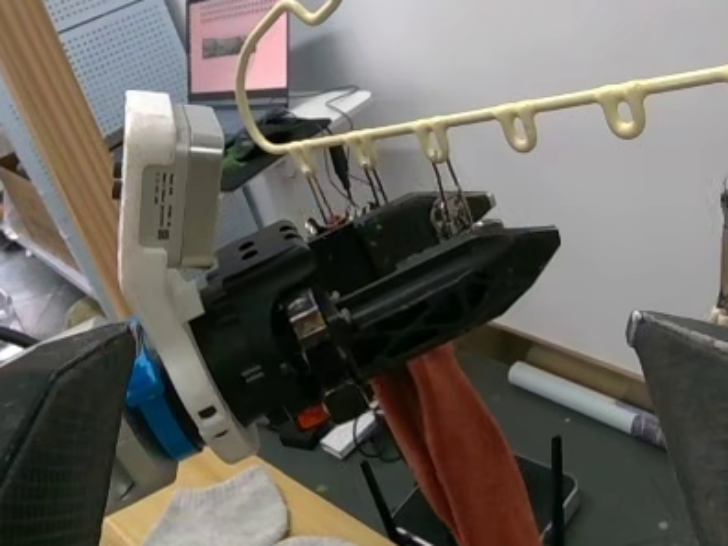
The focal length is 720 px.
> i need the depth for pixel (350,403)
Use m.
0.241 meters
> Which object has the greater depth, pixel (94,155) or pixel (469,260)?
pixel (94,155)
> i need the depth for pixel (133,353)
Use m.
0.105 meters
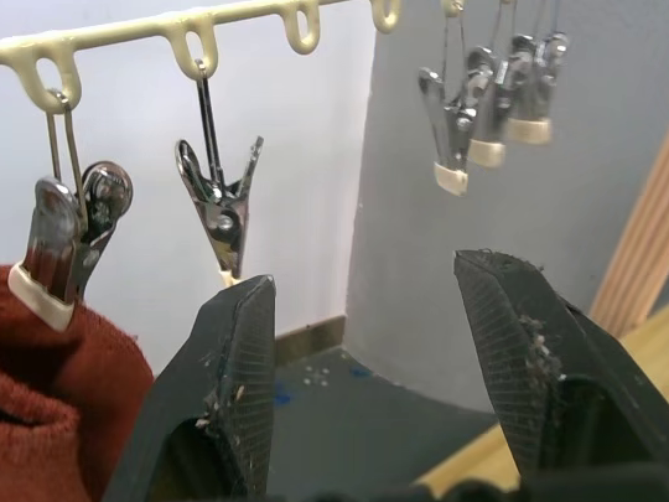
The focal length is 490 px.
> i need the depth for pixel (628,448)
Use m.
0.061 meters
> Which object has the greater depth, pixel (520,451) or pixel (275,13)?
pixel (275,13)
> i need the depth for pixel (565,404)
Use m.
0.065 meters
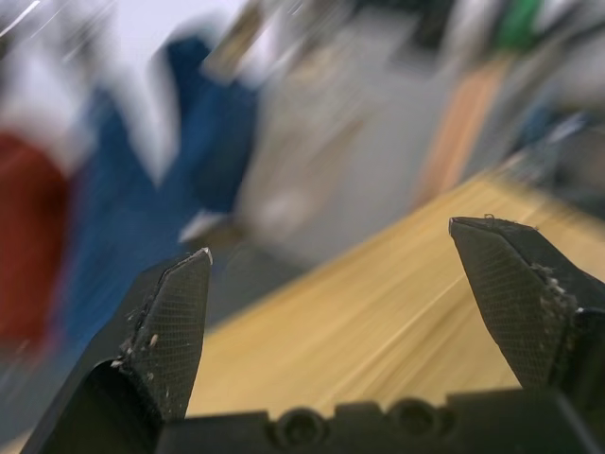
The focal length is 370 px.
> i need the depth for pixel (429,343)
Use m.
0.296 meters
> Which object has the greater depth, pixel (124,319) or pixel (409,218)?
pixel (409,218)
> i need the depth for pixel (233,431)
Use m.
0.055 meters
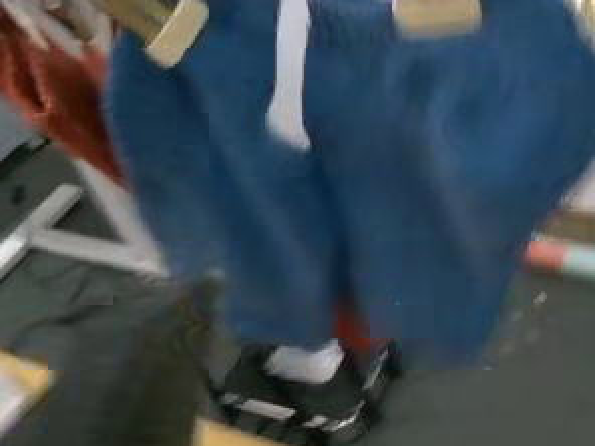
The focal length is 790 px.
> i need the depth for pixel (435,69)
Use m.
0.216 meters
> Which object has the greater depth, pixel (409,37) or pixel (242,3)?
pixel (242,3)
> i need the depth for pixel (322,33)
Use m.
0.235 meters
